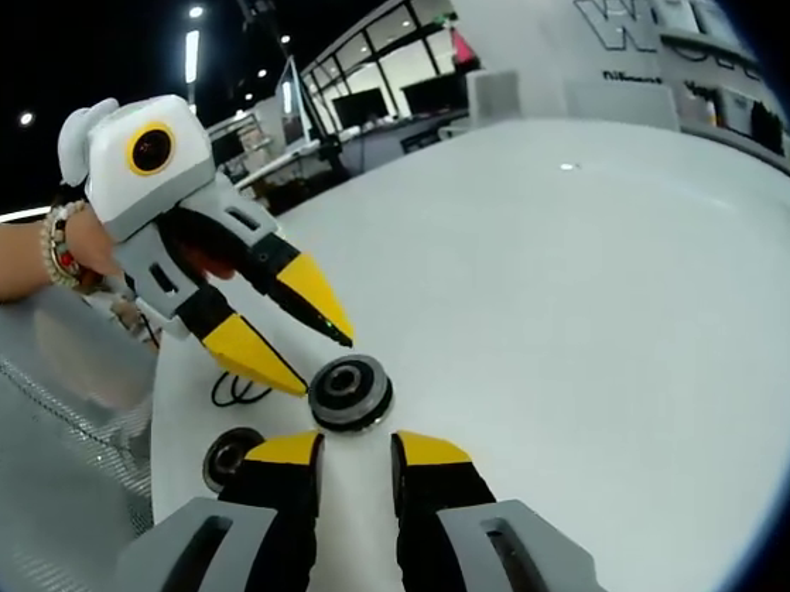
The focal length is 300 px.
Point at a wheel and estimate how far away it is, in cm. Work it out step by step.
Pixel: (351, 394)
Edge pixels: (312, 412), (386, 375)
Apparent size = √((386 - 312)² + (412 - 375)²) = 83 px
True size ≈ 4.0 cm
Depth = focal length · true size / apparent size = 300 · 4.0 / 83 = 14.5 cm
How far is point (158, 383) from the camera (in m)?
0.235
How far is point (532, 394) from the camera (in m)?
0.118
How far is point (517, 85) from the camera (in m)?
1.256
